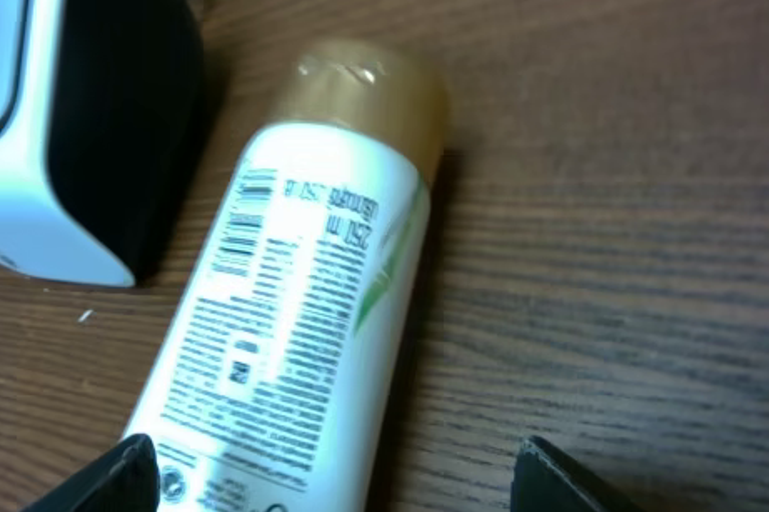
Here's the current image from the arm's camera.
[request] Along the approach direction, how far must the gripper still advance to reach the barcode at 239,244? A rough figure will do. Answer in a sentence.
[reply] The axial distance from the jaws to the barcode at 239,244 is 4 cm.
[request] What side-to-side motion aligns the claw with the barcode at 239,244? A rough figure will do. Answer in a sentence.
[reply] Laterally, the barcode at 239,244 lies away from the gripper tips by 2 cm to the left.
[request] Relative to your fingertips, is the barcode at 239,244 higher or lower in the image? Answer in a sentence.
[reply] The barcode at 239,244 is higher in the image.
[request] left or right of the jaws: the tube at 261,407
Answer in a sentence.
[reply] With the gripper as reference, the tube at 261,407 sits to the left.
